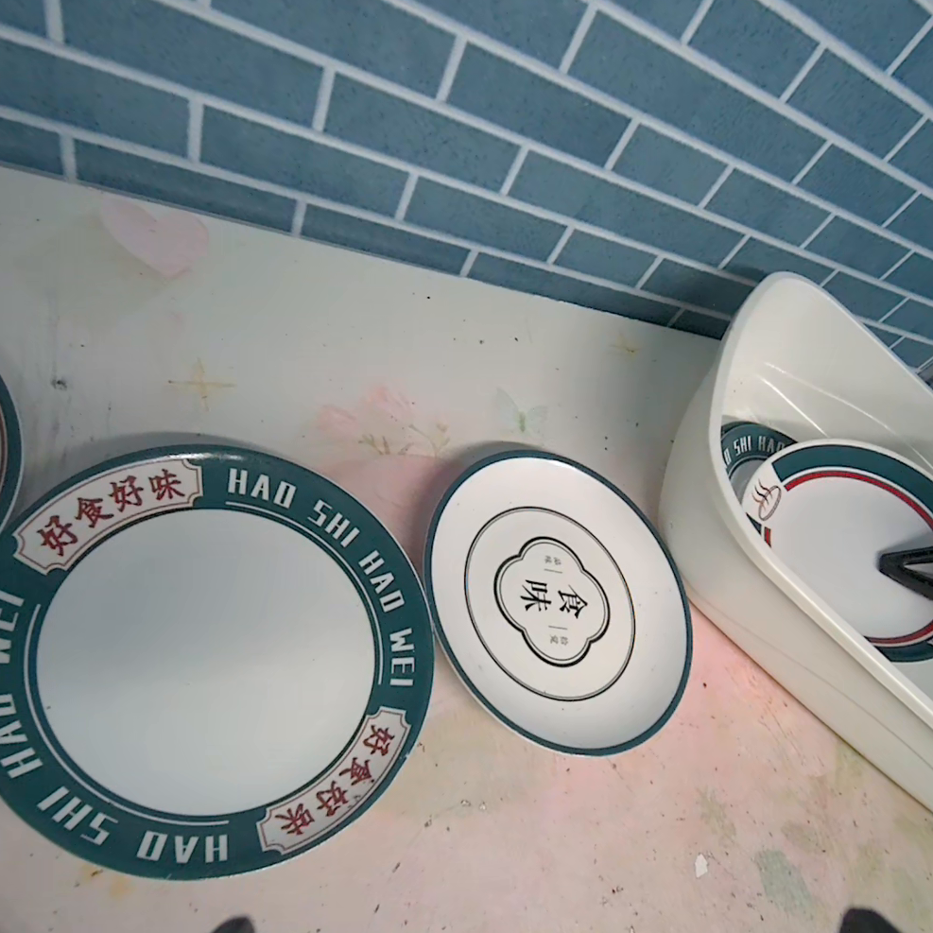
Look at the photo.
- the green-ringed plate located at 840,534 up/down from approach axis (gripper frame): Down 4.3 inches.
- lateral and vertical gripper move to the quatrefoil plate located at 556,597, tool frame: Right 0.2 inches, down 4.1 inches.
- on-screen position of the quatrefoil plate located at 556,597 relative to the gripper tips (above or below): Above.
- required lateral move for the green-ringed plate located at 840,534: Right.
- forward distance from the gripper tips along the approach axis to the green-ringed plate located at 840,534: 14.4 inches.
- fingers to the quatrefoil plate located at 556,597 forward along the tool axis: 10.5 inches.
